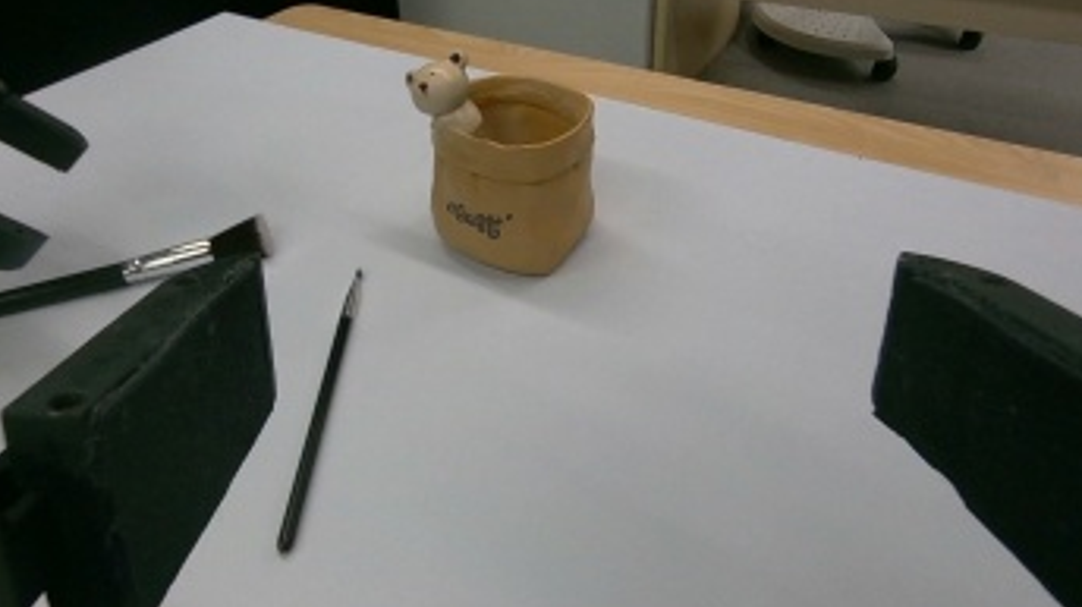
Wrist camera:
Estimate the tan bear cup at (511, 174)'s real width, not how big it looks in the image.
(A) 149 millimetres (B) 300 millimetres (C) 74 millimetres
(C) 74 millimetres
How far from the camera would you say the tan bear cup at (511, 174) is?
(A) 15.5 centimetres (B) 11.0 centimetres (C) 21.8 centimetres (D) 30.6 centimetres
(D) 30.6 centimetres
